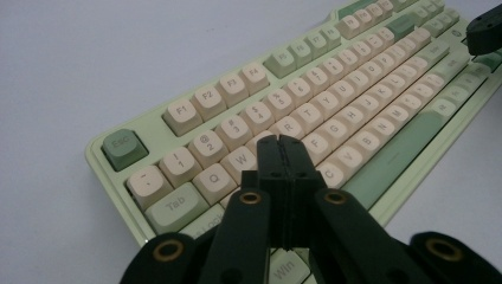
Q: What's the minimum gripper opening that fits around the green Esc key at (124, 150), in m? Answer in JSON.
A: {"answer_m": 0.019}
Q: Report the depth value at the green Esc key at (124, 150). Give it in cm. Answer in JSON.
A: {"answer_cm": 13.5}
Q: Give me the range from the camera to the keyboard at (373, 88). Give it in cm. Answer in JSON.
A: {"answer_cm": 19.1}
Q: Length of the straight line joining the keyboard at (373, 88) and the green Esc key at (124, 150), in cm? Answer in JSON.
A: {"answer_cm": 17.4}
